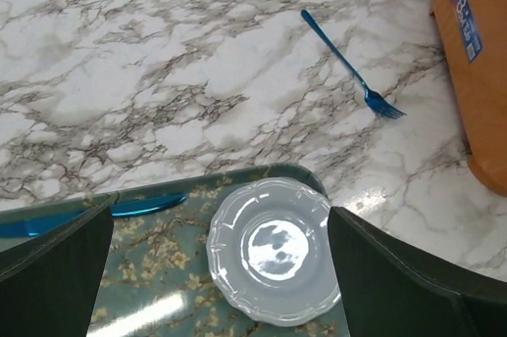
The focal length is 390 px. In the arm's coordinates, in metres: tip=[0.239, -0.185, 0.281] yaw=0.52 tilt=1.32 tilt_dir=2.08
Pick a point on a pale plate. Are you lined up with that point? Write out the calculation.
Pale plate: at (269, 256)
Where the gripper would land if lowered vertically: (216, 298)
Gap right in the image ≈ 0.053 m
Gap up in the image ≈ 0.041 m
Image right, in the arm's axes = (cos(yaw), sin(yaw)) = (cos(0.52), sin(0.52)) = (0.868, 0.497)
Image up, in the arm's axes = (-sin(yaw), cos(yaw)) = (-0.497, 0.868)
Move = gap right * image right + gap up * image up = 0.053 * (0.868, 0.497) + 0.041 * (-0.497, 0.868) = (0.026, 0.062) m
Target = tip + move = (0.239, -0.185) + (0.026, 0.062) = (0.265, -0.123) m
Distance to move = sqrt(0.026^2 + 0.062^2) = 0.067 m
Lined up (within 0.02 m)? 0.067 >= 0.02, so no
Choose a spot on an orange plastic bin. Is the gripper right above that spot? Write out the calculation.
Orange plastic bin: at (484, 10)
Where the gripper would land if lowered vertically: (216, 298)
Gap right in the image ≈ 0.287 m
Gap up in the image ≈ 0.290 m
Image right, in the arm's axes = (cos(yaw), sin(yaw)) = (cos(0.52), sin(0.52)) = (0.868, 0.497)
Image up, in the arm's axes = (-sin(yaw), cos(yaw)) = (-0.497, 0.868)
Move = gap right * image right + gap up * image up = 0.287 * (0.868, 0.497) + 0.290 * (-0.497, 0.868) = (0.105, 0.394) m
Target = tip + move = (0.239, -0.185) + (0.105, 0.394) = (0.344, 0.209) m
Distance to move = sqrt(0.105^2 + 0.394^2) = 0.408 m
Lined up (within 0.02 m)? 0.408 >= 0.02, so no
